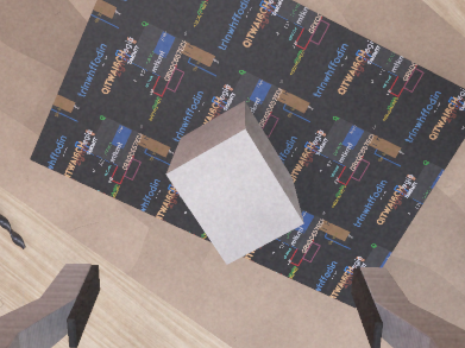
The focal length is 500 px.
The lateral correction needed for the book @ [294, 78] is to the right.
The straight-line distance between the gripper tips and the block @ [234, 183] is 0.075 m.
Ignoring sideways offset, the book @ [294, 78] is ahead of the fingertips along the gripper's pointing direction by 0.132 m.
